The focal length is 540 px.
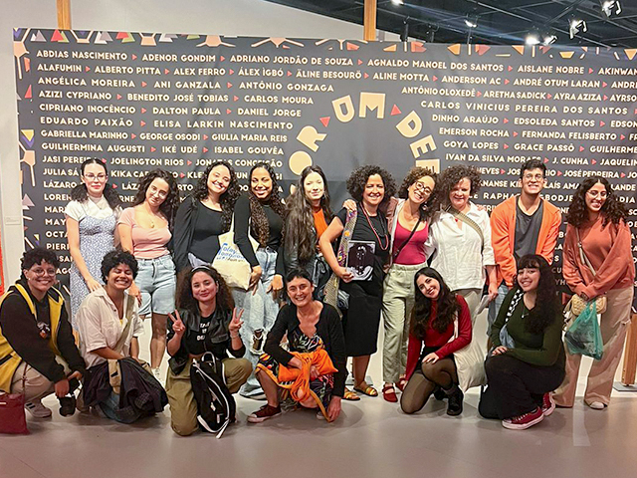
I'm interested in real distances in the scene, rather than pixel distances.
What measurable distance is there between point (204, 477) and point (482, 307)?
2268mm

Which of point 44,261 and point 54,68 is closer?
point 44,261

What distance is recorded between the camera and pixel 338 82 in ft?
13.1

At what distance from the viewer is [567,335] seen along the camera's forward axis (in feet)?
11.8

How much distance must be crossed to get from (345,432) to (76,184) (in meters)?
2.62

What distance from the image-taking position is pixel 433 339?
3.47 meters

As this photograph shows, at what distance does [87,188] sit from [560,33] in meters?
5.60

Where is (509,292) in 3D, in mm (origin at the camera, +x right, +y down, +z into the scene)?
(1230, 344, 3461)

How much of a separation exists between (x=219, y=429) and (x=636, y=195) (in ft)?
11.3

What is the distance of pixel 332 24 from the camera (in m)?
5.51

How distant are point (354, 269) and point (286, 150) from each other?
1.11 metres

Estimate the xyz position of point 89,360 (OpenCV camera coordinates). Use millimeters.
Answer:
(-1402, 745, 3312)

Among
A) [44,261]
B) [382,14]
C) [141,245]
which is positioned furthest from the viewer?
[382,14]

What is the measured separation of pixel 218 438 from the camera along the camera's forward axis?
3.11m

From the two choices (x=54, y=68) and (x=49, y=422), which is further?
(x=54, y=68)

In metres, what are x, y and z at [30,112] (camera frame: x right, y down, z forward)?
(-2.10, -0.93, 3.96)

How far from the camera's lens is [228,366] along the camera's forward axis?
3.28 meters

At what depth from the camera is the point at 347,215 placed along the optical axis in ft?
11.9

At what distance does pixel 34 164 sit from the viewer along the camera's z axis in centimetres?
400

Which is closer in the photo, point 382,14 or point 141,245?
point 141,245

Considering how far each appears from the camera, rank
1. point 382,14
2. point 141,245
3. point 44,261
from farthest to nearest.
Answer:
point 382,14 > point 141,245 > point 44,261

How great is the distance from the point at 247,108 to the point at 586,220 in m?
2.50

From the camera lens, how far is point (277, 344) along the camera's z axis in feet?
10.7
